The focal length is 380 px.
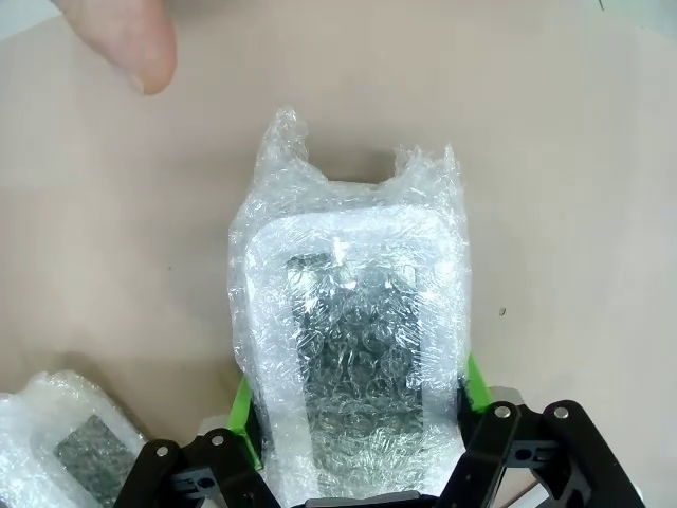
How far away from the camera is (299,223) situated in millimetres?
108

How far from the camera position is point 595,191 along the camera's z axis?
0.168m

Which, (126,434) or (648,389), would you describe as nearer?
(126,434)

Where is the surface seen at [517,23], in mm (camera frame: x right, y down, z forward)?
(95, -122, 158)

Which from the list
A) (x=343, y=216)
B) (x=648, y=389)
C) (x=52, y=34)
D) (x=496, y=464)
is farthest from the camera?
(x=648, y=389)

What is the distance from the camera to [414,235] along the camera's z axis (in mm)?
110

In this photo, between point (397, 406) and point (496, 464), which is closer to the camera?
point (496, 464)

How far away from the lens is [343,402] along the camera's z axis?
0.385 feet

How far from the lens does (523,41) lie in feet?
0.523

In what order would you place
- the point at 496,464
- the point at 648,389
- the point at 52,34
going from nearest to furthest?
the point at 496,464, the point at 52,34, the point at 648,389

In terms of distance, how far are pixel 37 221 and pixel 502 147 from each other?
23.8cm

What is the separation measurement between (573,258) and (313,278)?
14.2cm

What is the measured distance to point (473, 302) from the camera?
17.0 centimetres

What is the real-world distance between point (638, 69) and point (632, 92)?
2.2 cm

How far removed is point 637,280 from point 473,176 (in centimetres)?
12.4

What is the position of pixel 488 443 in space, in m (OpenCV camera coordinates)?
(0.038, 0.047, 0.083)

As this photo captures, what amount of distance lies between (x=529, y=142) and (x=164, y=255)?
0.181 m

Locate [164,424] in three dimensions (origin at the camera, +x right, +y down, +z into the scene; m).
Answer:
(-0.088, 0.086, 0.169)

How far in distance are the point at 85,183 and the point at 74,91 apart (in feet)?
0.169

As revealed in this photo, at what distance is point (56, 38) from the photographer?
14.7cm

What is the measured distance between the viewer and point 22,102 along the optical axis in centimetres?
14.9

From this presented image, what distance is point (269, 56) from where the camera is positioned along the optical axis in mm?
156

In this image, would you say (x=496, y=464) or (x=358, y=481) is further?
(x=358, y=481)
